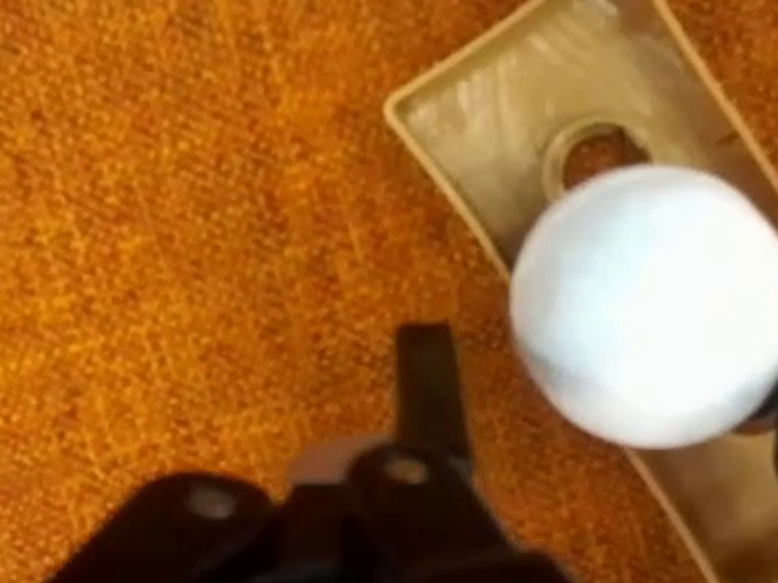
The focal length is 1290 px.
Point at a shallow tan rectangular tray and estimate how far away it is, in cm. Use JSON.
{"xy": [580, 69], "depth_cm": 18.8}
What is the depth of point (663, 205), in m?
0.160
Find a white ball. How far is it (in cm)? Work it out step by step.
Position in the image: (657, 293)
Edge pixels: (655, 165), (655, 447)
Size in the image = 447 − 165 = 282 px
Real size ≈ 3.6 cm
Distance from the camera = focal length × real size / size in the image = 1290 × 3.6 / 282 = 16.5 cm
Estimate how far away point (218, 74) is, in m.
0.196
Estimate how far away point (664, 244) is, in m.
0.158
